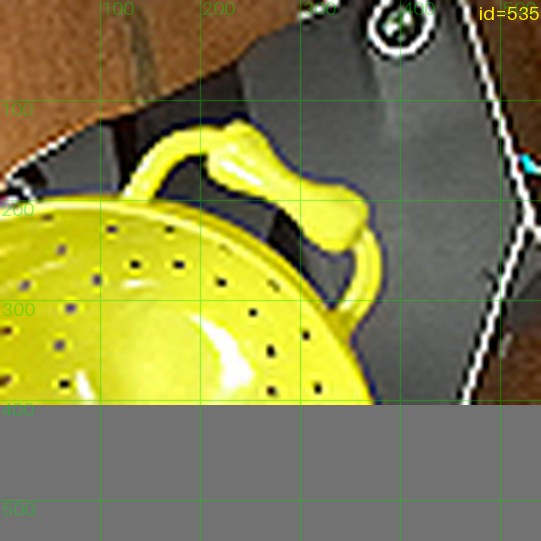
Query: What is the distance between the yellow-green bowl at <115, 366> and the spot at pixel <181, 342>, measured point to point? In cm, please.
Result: I get 1.9 centimetres.
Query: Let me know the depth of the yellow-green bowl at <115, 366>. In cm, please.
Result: Looks like 14.9 centimetres.
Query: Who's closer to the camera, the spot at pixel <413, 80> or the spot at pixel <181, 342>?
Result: It's the spot at pixel <181, 342>.
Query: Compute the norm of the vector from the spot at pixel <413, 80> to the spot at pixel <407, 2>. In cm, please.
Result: Estimated: 6.5 centimetres.
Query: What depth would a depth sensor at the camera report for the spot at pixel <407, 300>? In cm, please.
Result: Roughly 43.8 centimetres from the viewpoint.
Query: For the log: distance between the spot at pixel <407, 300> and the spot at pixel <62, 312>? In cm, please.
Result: ~34.2 centimetres
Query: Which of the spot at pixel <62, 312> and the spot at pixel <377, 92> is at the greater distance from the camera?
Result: I'd go with the spot at pixel <377, 92>.
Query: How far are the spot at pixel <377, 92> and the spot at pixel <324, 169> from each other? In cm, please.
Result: Around 8.2 centimetres, point to point.
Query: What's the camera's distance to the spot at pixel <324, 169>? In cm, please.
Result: Roughly 49.2 centimetres from the viewpoint.
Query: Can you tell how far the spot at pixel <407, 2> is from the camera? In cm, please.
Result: About 45.5 centimetres from the camera.
